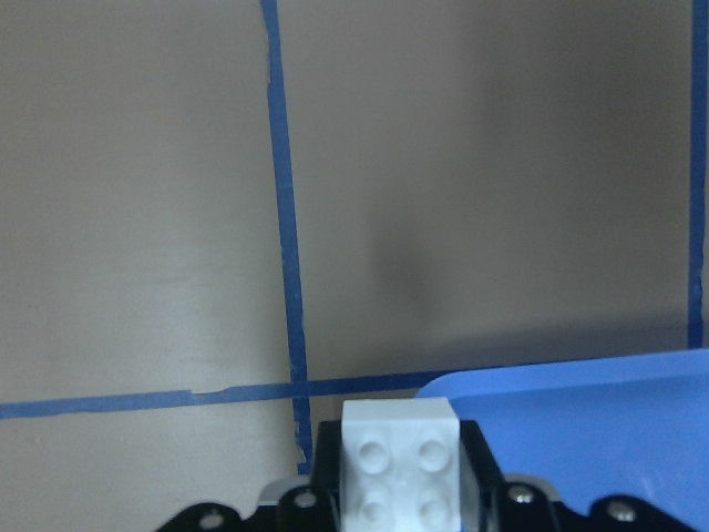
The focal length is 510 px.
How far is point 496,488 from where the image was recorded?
0.117 metres

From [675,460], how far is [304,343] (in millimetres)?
241

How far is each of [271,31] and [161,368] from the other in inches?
8.19

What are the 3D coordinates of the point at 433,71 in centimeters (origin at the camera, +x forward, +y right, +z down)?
(29.8, 4.4, -11.4)

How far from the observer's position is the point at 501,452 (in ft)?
1.029

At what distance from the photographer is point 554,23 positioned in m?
0.297

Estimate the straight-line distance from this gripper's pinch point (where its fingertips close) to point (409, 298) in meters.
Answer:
0.156

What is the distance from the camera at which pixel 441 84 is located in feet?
0.980

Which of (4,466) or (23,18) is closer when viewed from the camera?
(23,18)

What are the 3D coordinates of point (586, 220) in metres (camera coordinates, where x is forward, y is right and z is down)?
(0.309, 0.138, -0.029)

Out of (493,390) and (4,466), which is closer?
(493,390)

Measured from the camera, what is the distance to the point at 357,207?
0.304 meters

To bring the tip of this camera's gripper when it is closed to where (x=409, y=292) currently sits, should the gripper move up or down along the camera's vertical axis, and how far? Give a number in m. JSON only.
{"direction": "up", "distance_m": 0.043}

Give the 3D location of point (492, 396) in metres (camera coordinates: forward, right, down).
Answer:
(0.307, 0.081, 0.076)

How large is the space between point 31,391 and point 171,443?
89 millimetres

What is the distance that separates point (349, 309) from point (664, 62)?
23.6 centimetres

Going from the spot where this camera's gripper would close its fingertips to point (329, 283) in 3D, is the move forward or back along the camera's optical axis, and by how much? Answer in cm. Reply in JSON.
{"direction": "forward", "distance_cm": 14.8}

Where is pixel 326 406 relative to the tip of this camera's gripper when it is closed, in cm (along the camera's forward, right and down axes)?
(15.4, -3.2, 2.7)

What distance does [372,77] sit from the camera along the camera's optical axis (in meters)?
0.297

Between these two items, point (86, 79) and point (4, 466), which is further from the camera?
point (4, 466)

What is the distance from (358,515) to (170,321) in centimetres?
20.5

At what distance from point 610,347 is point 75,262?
1.065 ft

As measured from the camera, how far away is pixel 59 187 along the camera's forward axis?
29.7 cm

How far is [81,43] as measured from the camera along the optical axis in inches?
11.39

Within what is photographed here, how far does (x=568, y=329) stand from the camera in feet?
1.023
